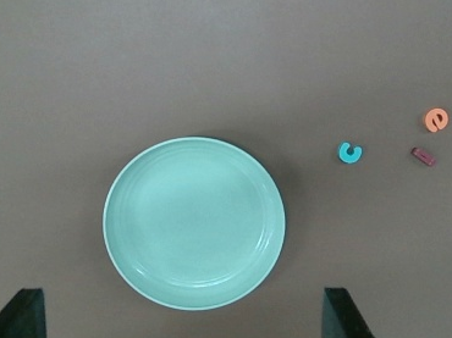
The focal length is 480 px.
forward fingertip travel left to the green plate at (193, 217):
36.3 centimetres
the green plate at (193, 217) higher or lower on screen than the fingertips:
higher
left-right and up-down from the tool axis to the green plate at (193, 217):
1.5 centimetres left, then 8.0 centimetres down
